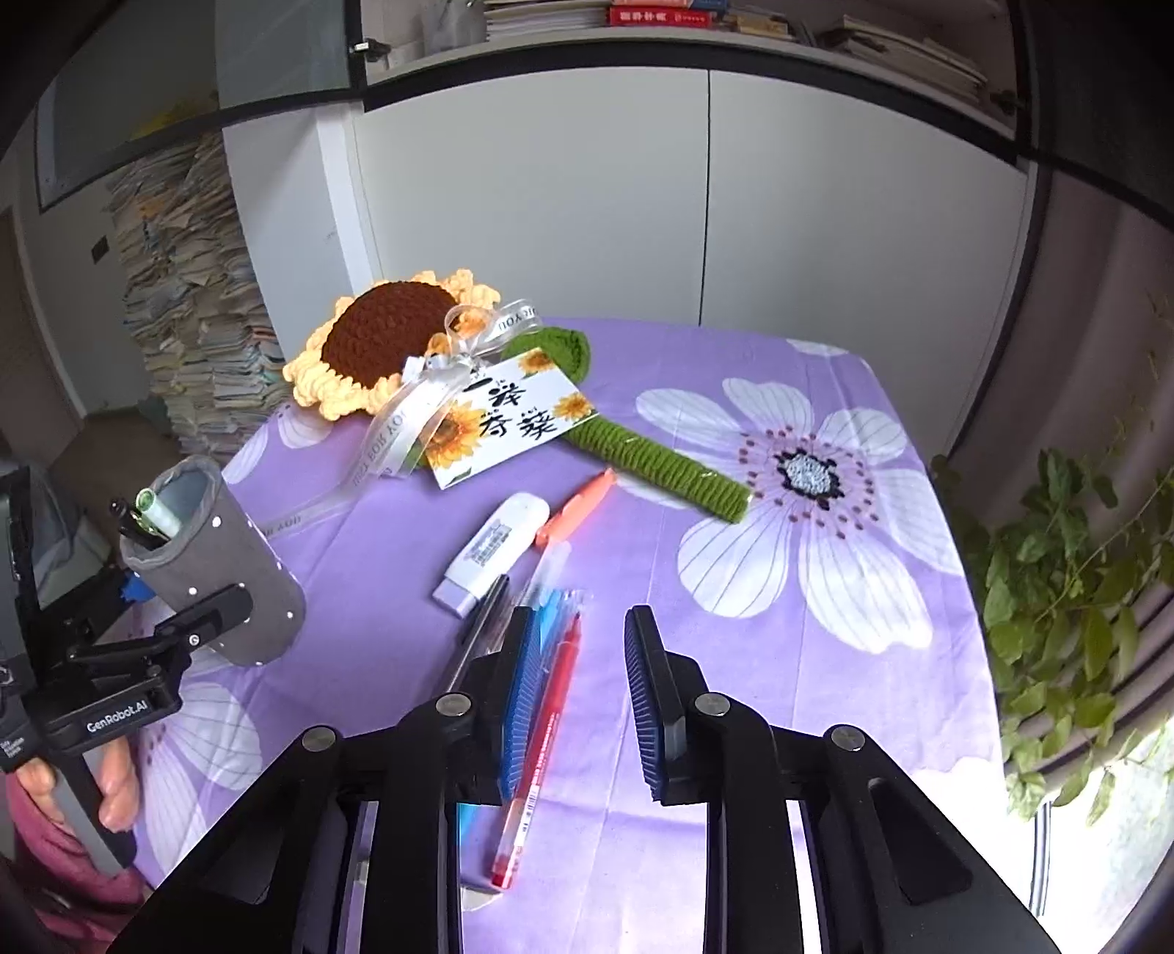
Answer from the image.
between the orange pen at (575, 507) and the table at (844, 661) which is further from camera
I'd go with the orange pen.
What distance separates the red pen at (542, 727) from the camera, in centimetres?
17.3 cm or so.
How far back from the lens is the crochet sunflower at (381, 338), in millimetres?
It's 319 mm away.
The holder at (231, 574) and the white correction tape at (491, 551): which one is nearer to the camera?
The holder, I think.
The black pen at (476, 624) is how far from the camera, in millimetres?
Looks like 206 mm.
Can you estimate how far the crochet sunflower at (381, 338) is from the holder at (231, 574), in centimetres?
Estimated: 22.8 cm.
